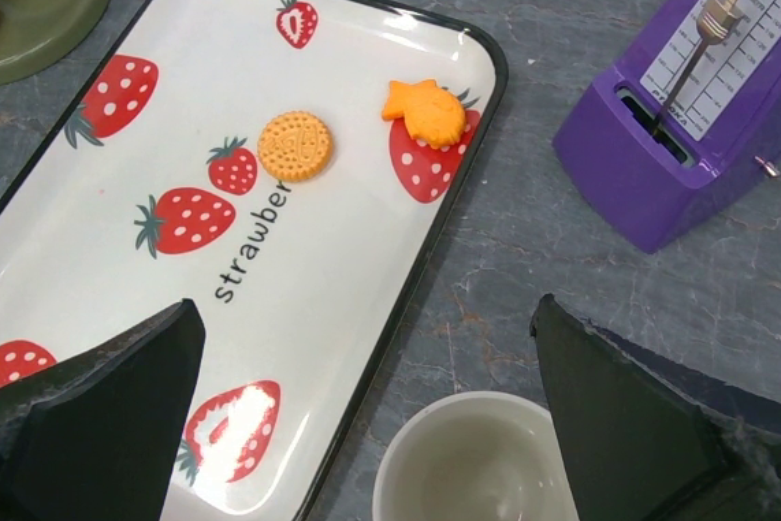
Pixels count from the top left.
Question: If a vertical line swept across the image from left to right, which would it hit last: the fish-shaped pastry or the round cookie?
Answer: the fish-shaped pastry

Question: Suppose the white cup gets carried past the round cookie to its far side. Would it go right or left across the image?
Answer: left

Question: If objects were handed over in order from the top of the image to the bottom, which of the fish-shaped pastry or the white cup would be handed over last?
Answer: the white cup

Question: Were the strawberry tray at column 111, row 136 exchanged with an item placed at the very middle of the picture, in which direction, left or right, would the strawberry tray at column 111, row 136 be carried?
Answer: right

